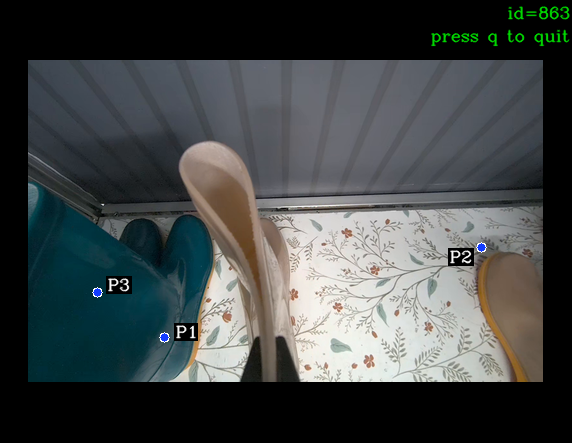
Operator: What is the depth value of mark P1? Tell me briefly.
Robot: Its depth is about 24.0 cm.
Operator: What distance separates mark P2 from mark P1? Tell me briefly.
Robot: Straight line: 51.3 cm.
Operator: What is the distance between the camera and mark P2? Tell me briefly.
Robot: It's 40.3 cm away.
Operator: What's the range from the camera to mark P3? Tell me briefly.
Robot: Somewhere near 16.0 cm.
